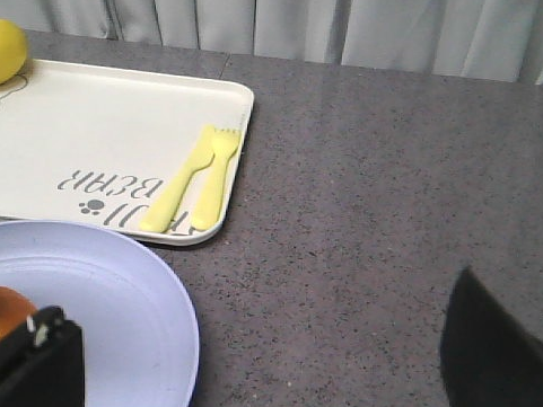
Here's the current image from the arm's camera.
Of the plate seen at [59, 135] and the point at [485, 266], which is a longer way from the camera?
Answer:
the plate seen at [59, 135]
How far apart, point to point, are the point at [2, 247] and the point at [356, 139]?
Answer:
0.342m
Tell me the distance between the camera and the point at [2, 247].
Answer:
0.376m
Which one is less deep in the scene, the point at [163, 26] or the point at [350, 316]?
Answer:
the point at [350, 316]
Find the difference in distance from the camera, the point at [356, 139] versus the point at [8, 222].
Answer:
0.186m
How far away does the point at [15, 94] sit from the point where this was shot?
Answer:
0.573m
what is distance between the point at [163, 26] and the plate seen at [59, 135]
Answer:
0.255m
